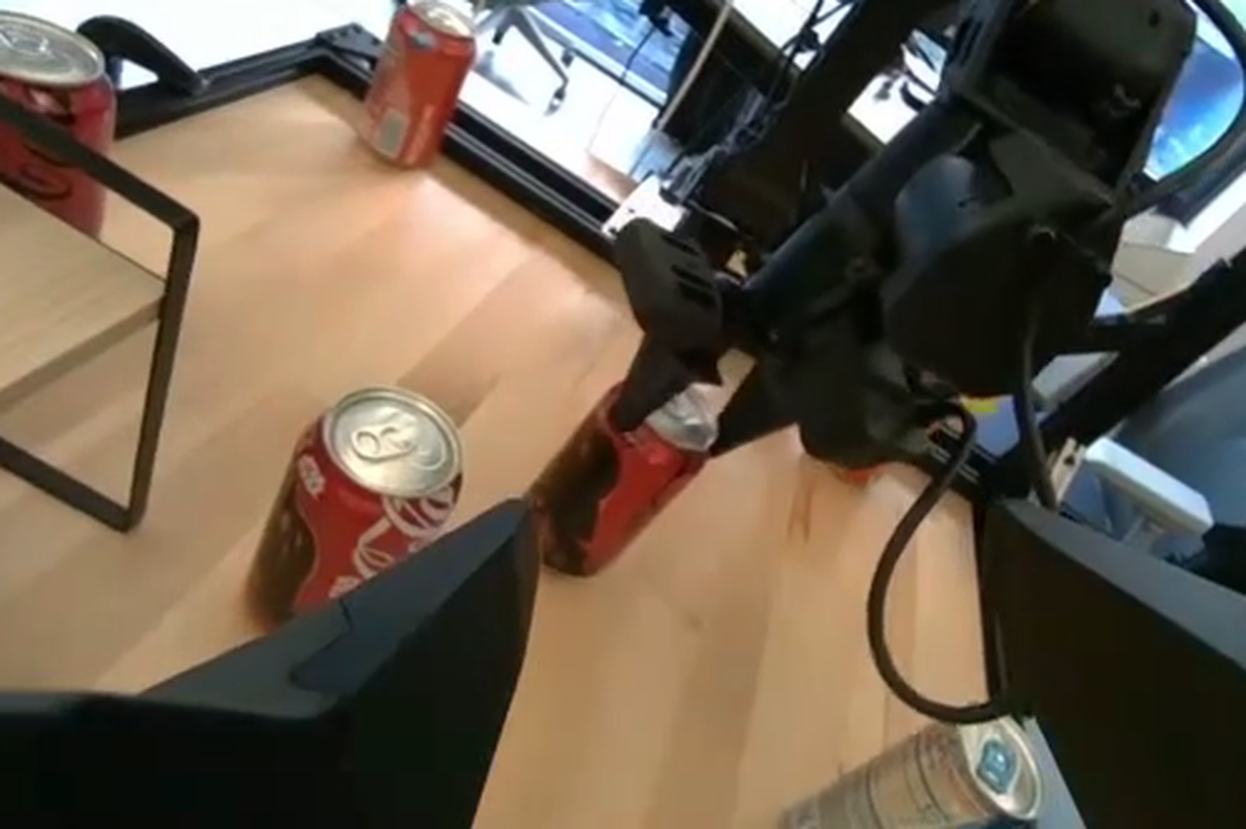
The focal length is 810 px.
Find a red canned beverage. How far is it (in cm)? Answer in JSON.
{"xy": [618, 473], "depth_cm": 41.1}
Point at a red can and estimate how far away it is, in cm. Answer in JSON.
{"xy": [41, 66], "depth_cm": 35.3}
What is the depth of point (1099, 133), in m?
0.291
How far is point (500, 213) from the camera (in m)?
0.693
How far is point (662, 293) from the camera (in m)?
0.314
